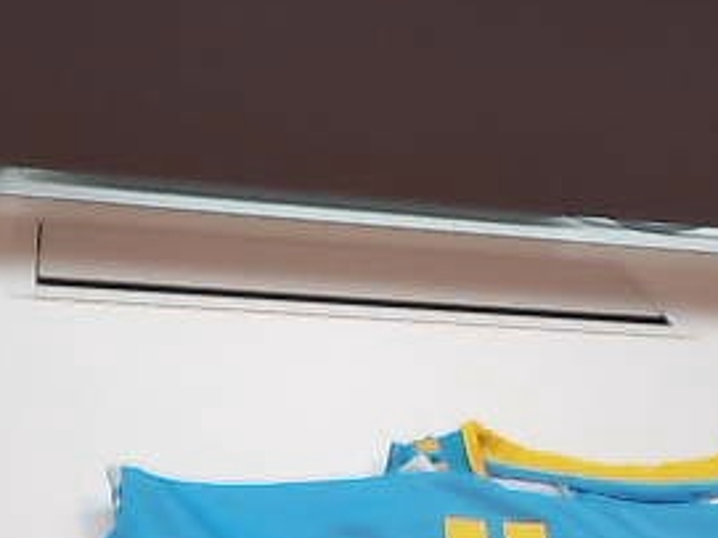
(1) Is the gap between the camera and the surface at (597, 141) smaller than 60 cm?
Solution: No.
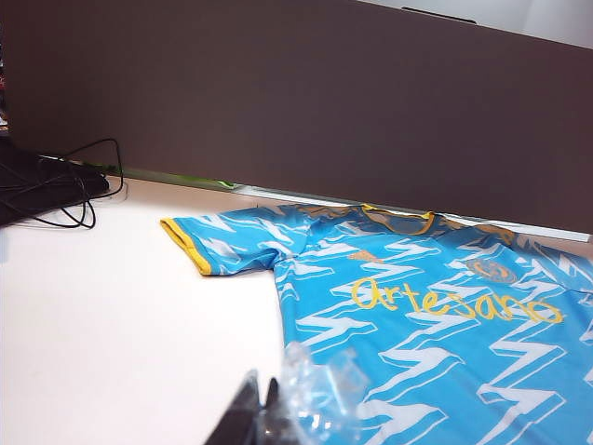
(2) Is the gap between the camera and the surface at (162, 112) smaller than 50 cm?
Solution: No.
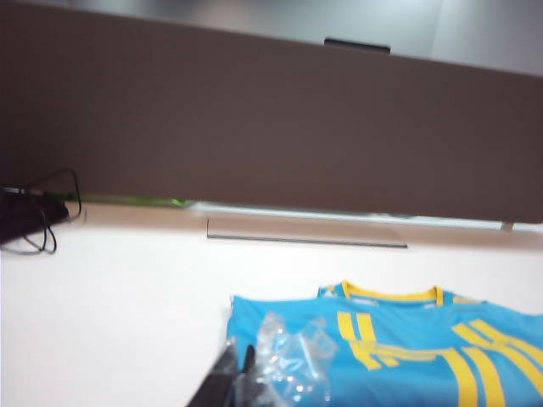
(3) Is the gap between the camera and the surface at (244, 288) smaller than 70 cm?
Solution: Yes.
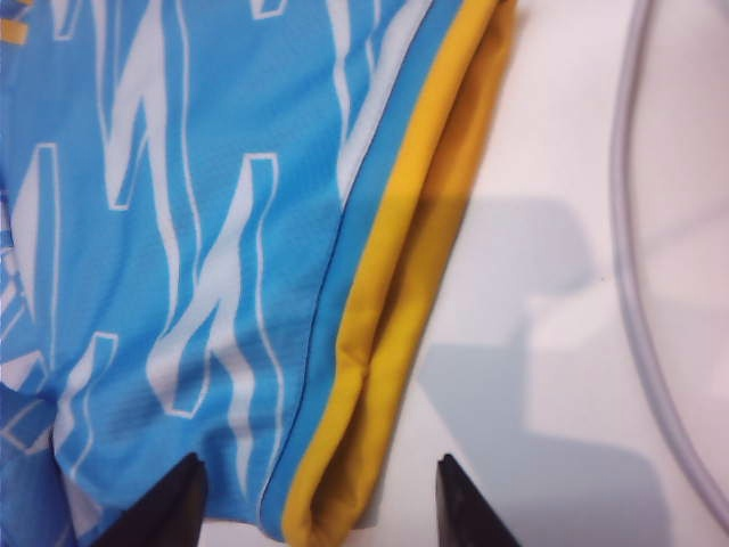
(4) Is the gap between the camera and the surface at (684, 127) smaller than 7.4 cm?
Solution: No.
